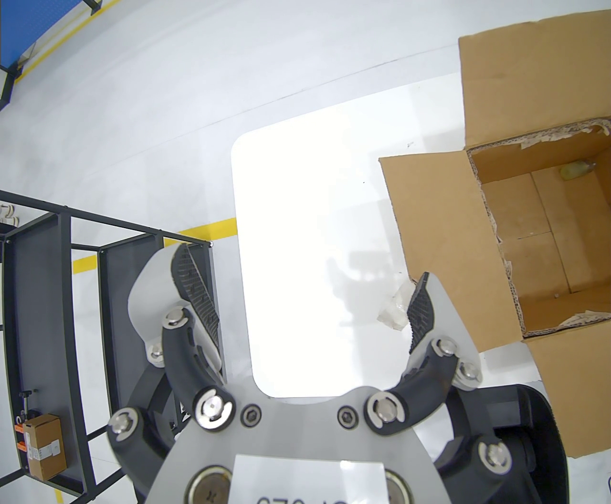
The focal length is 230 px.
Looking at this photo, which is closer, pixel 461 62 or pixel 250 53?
pixel 461 62

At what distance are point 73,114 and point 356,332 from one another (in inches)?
106.39

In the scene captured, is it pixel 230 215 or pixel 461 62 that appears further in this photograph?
pixel 230 215

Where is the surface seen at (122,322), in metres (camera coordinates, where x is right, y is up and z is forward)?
(-0.759, -0.287, 0.962)

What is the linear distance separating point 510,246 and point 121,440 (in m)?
0.53

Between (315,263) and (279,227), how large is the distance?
110 millimetres

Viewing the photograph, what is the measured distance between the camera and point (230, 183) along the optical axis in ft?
4.10

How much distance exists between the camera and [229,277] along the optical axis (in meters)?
1.20

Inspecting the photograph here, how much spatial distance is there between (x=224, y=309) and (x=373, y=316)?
93.1cm

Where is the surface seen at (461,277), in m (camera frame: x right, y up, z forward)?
(0.177, -0.022, 0.239)

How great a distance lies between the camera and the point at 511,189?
1.268 ft

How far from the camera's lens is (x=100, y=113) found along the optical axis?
1624mm

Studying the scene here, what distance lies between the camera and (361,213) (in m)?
0.45

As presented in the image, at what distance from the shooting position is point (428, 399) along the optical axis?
6.8 cm

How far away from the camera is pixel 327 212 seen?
0.47m

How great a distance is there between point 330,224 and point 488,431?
1.367 feet

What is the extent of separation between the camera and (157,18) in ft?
5.20

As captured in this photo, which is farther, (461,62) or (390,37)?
(390,37)

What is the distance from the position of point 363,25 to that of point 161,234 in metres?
1.52

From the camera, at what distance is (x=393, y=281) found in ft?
1.39

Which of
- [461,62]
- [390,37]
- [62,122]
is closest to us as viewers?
[461,62]

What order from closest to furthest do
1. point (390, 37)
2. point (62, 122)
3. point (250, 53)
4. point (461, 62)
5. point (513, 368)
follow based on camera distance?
1. point (461, 62)
2. point (513, 368)
3. point (390, 37)
4. point (250, 53)
5. point (62, 122)

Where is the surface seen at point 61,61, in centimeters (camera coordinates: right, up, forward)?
(-227.9, 188.6, 191.3)
